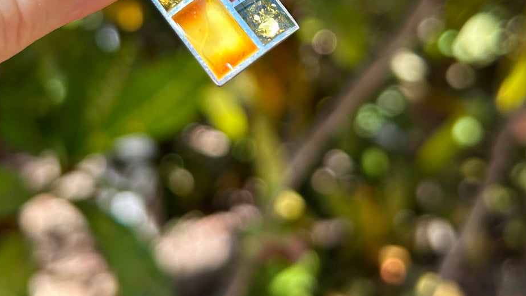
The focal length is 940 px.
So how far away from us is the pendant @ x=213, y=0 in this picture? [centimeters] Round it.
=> 15 cm.
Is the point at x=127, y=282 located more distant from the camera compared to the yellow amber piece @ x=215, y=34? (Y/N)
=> Y.
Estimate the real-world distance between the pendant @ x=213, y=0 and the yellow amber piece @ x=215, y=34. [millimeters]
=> 5 mm.
